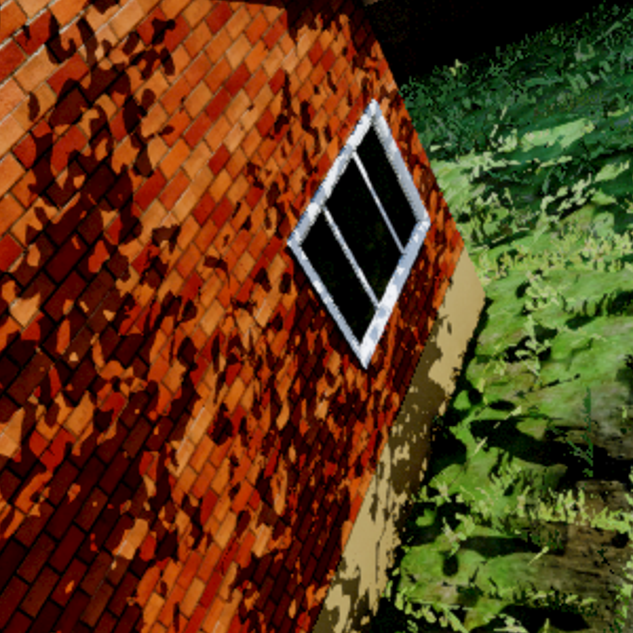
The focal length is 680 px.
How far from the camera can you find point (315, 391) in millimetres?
5316

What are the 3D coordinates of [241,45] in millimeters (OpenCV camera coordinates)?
(-559, -1873, 4956)

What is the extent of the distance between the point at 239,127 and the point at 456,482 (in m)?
3.79

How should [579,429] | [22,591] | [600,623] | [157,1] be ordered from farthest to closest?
[579,429] → [600,623] → [157,1] → [22,591]

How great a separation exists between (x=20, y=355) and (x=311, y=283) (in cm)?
261

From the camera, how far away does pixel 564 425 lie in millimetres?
6425

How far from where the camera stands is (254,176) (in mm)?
4938

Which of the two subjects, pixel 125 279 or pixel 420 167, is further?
pixel 420 167

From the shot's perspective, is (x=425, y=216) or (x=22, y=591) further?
(x=425, y=216)

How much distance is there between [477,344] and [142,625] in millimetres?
5112

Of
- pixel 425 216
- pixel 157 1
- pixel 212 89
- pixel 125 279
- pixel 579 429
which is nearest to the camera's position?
pixel 125 279

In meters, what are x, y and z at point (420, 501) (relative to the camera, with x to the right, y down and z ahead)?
(0.97, 1.78, 6.44)

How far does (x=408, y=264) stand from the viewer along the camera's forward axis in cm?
670

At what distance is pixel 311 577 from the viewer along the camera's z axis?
505 centimetres

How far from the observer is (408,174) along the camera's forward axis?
6833 millimetres

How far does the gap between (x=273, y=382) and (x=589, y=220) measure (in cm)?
520

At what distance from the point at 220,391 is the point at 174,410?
440 millimetres

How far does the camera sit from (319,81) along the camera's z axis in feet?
18.9

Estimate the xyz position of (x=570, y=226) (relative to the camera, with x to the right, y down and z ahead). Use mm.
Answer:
(2919, -991, 8546)

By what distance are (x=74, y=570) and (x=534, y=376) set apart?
5071 mm

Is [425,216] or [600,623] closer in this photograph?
[600,623]

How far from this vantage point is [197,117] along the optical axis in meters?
4.51

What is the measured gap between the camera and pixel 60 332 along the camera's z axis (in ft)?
11.3
